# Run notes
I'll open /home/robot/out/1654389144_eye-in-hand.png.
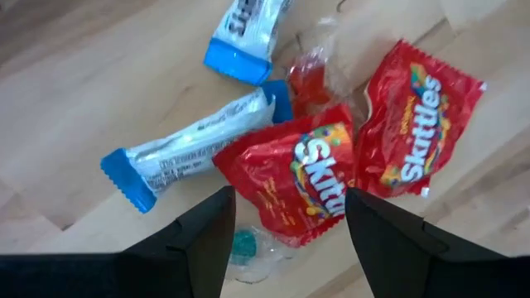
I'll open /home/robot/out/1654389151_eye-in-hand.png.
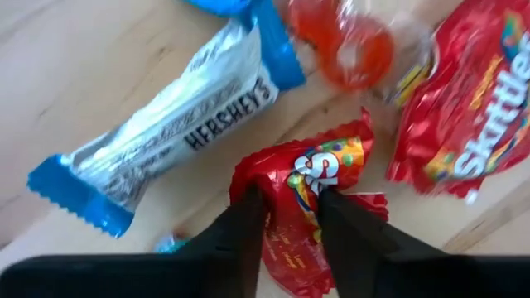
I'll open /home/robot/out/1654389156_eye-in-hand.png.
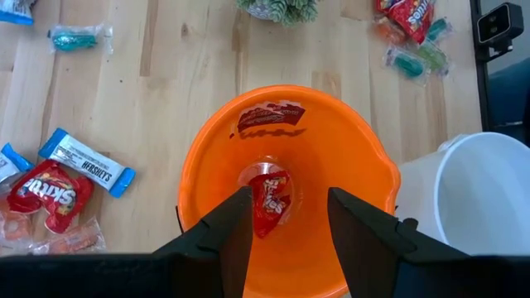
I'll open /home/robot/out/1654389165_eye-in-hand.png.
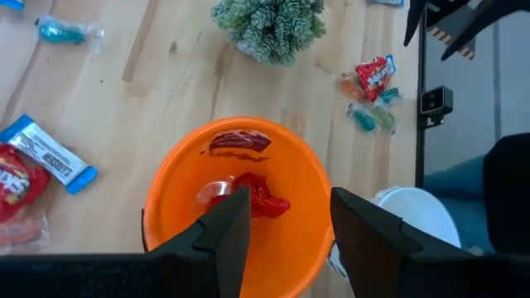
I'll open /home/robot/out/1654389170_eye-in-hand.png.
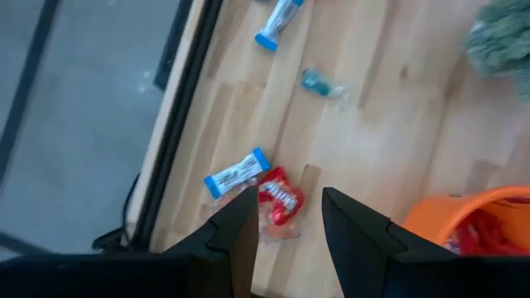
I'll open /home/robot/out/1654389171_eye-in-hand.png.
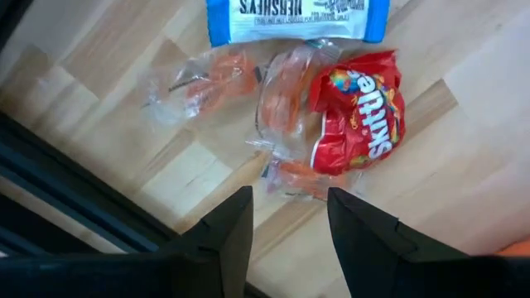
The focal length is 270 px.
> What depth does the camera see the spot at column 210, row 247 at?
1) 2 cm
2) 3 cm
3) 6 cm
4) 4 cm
3)
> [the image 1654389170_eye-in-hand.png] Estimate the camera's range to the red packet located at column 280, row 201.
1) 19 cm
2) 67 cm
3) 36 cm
3)
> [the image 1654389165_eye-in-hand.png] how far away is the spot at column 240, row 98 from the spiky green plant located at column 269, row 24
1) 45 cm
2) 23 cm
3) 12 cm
3)
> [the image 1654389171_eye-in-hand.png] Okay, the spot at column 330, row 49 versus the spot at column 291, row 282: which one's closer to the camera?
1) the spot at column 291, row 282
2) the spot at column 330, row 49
2)
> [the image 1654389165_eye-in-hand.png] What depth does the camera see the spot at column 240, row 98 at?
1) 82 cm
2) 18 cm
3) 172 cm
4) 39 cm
4)
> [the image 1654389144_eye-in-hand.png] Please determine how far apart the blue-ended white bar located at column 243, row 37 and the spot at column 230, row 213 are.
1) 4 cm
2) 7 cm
2)
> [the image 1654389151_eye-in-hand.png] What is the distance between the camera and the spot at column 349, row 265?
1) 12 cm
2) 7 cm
2)
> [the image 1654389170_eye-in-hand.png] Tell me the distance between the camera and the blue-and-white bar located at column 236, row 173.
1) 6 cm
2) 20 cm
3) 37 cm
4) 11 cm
3)
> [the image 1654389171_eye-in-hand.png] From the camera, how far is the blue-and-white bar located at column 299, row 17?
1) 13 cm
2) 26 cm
1)
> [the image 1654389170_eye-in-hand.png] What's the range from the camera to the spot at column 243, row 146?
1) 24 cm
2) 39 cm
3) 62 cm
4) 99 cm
2)
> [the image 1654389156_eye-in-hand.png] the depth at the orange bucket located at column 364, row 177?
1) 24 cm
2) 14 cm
1)
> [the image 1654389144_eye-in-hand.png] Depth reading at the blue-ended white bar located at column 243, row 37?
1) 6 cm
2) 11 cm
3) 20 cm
2)
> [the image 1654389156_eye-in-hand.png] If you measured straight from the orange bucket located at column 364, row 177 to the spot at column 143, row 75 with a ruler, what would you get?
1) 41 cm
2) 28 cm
2)
